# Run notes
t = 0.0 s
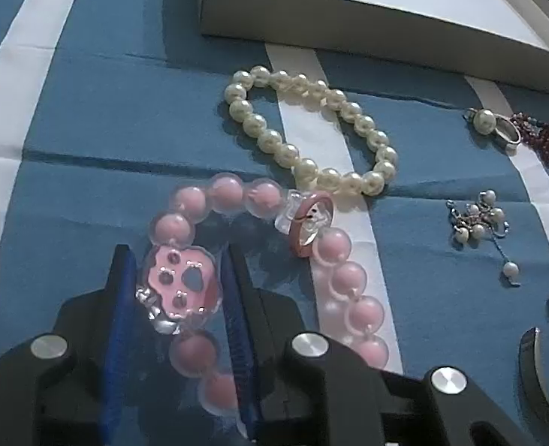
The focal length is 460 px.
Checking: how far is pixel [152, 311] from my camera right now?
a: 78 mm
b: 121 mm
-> b
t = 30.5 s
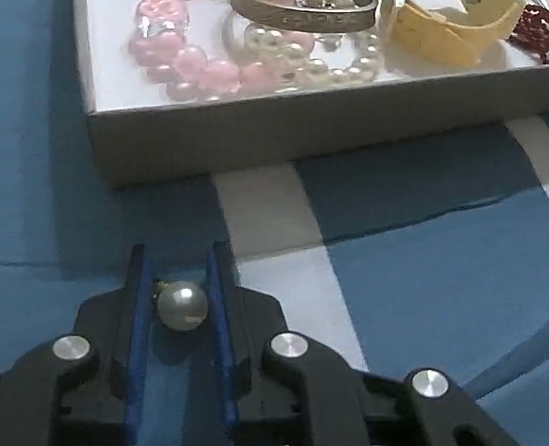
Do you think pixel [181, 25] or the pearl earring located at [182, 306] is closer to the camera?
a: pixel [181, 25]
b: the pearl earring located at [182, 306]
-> b
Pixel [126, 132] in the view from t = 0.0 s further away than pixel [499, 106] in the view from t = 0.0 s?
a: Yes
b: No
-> b
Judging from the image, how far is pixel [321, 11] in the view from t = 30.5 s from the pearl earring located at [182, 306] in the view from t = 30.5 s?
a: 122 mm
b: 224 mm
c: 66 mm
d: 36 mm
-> a
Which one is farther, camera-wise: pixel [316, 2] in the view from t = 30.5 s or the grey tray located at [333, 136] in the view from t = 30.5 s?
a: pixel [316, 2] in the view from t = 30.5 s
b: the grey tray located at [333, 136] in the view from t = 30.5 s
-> a
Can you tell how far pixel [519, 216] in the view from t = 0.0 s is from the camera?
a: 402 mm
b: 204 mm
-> b
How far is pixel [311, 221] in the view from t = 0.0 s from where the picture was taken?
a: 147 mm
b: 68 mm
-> a
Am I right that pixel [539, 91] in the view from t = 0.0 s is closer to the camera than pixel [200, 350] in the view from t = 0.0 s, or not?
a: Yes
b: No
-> b
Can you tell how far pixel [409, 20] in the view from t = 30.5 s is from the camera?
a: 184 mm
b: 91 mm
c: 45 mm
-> a
